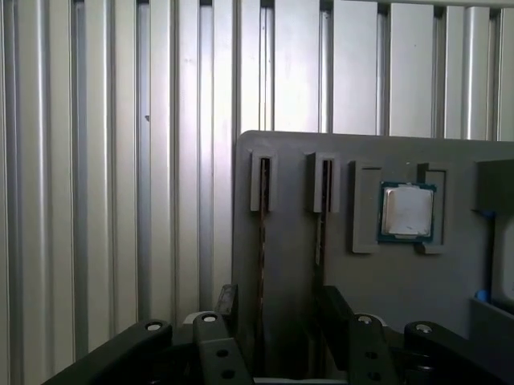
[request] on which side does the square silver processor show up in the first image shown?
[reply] Right.
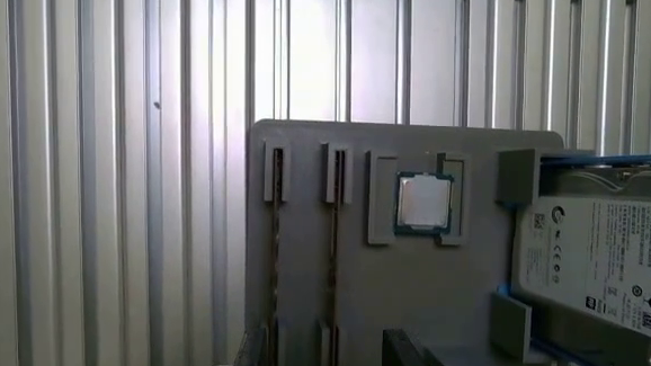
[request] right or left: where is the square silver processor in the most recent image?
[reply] Right.
